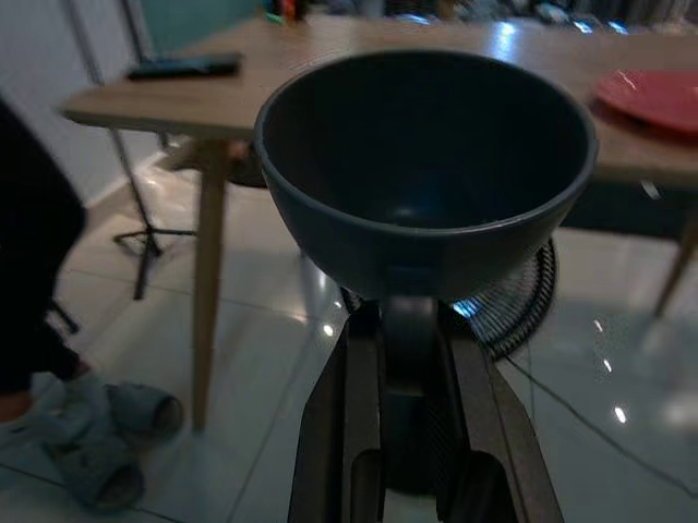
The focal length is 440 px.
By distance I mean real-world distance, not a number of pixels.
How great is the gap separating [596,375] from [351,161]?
3.763ft

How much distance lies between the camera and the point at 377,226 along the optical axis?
89mm

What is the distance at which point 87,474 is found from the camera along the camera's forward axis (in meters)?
0.825

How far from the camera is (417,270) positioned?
3.77 inches

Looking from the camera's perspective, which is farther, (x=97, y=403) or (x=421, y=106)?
(x=97, y=403)

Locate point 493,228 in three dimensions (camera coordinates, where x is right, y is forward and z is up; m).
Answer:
(0.028, 0.087, 0.005)

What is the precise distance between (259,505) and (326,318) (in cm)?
50.4

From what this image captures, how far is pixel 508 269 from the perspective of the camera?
0.338 ft

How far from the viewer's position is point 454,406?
72mm

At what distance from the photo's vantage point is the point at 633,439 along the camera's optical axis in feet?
3.038

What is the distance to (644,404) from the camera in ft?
3.283

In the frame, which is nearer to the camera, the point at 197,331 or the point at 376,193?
the point at 376,193

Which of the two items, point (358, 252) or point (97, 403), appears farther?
point (97, 403)

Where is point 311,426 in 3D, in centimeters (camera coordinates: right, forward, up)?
(-0.6, 7.2, -2.8)

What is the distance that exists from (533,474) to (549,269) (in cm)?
66.7

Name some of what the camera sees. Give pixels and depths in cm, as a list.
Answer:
- dark blue bowl (425, 175): 16.0 cm

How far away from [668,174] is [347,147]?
38.0cm

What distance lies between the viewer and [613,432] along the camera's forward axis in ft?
3.084
